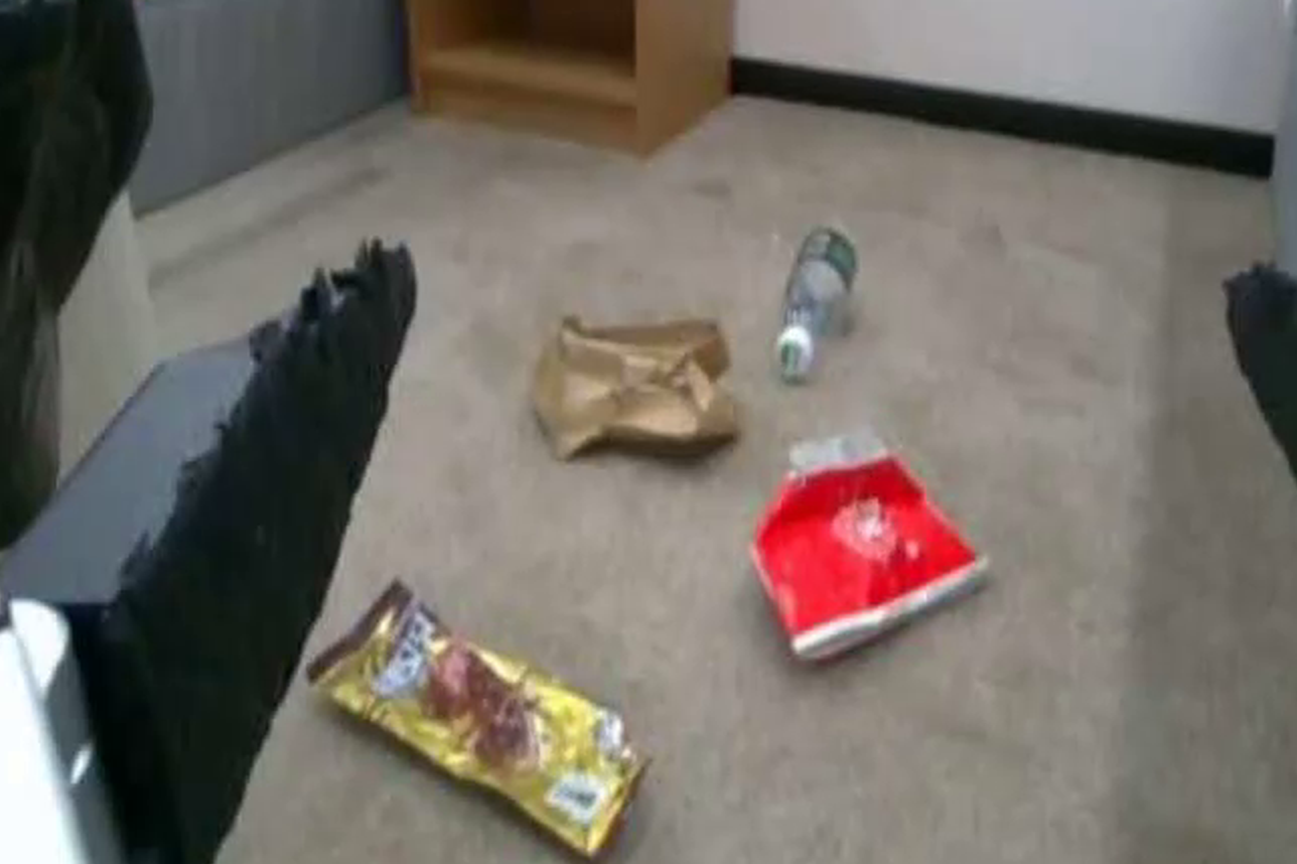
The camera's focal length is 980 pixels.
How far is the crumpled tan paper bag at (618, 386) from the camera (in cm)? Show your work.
Actual span ≈ 16.4 cm
Opposite edges: (532, 388), (725, 385)
Span in the image = √((725 − 532)² + (388 − 385)²) = 193 px
Depth = focal length × actual span ÷ span in the image = 980 × 16.4 ÷ 193 = 83.3 cm
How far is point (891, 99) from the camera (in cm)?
155.7
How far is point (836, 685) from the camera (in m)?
0.599
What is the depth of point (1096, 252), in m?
1.147
